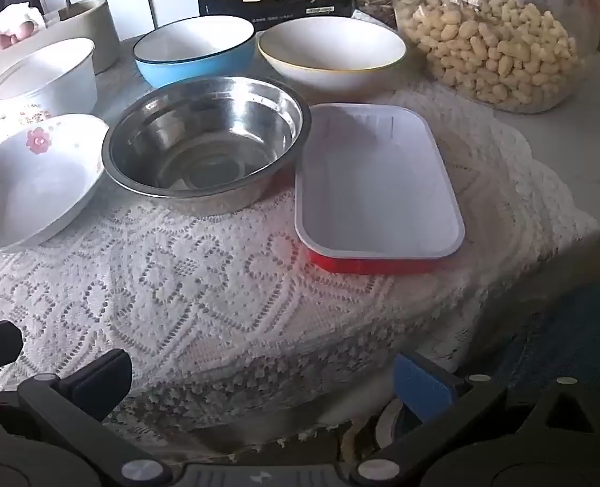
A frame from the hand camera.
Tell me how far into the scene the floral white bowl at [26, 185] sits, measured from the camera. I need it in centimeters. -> 34.3 centimeters
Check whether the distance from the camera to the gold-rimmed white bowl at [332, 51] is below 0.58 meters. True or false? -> true
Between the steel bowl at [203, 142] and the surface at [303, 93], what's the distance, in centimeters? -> 11.2 centimeters
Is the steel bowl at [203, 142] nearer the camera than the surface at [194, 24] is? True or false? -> true
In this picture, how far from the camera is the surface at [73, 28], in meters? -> 0.425 meters
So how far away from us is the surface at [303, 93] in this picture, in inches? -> 15.3 inches
